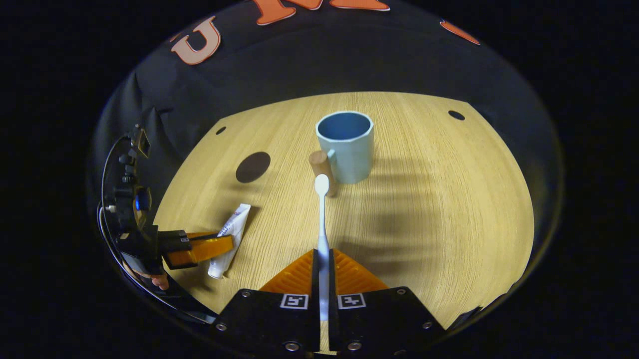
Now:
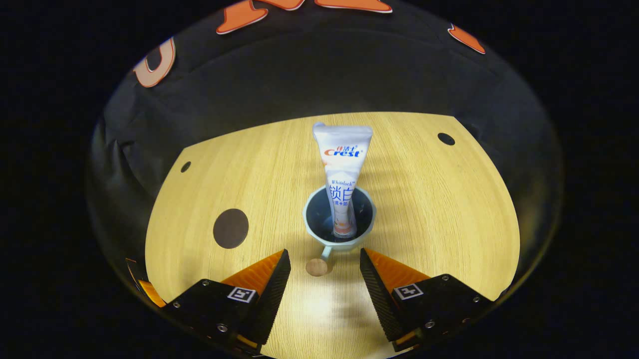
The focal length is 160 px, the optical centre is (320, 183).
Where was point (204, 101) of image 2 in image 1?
[245, 77]
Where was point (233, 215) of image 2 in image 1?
[258, 156]
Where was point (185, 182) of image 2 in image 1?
[217, 142]
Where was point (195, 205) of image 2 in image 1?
[225, 155]
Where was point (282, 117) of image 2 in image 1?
[311, 93]
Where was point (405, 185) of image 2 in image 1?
[410, 140]
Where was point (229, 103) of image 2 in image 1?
[266, 79]
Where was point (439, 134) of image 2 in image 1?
[450, 111]
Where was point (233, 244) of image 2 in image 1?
[252, 178]
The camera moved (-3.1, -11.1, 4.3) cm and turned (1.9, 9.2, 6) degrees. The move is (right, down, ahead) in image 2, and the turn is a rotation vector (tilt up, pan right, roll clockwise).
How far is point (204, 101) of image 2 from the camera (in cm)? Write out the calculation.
Same point in image 1: (245, 77)
Lens distortion: too large to triangulate
Depth by eye ≈ 32.1 cm
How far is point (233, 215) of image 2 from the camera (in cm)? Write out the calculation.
Same point in image 1: (258, 156)
Lens distortion: too large to triangulate
Depth by eye ≈ 28.7 cm
